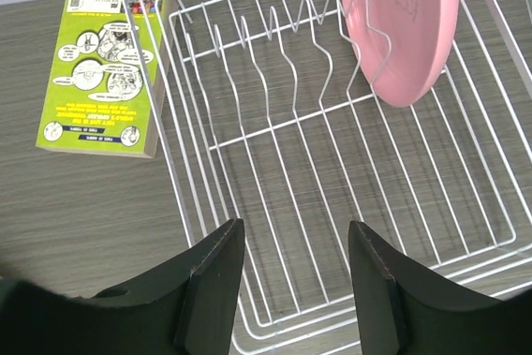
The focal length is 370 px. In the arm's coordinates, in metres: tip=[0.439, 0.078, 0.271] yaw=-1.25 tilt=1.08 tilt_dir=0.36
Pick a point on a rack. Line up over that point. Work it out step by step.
Rack: pixel (279, 140)
Spot straight below the gripper: (313, 248)
Error right in the image ≈ -0.039 m
Error up in the image ≈ 0.121 m
Image right, in the arm's axes = (cos(yaw), sin(yaw)) = (cos(-1.25), sin(-1.25)) = (0.315, -0.949)
Image up, in the arm's axes = (-sin(yaw), cos(yaw)) = (0.949, 0.315)
Move = error right × image right + error up × image up = -0.039 × (0.315, -0.949) + 0.121 × (0.949, 0.315) = (0.103, 0.075) m
Goal = tip + move = (0.439, 0.078) + (0.103, 0.075) = (0.542, 0.153) m
Length of the move = √(0.103² + 0.075²) = 0.127 m
Lined up before moving (within 0.02 m)? 0.127 ≥ 0.02, so no
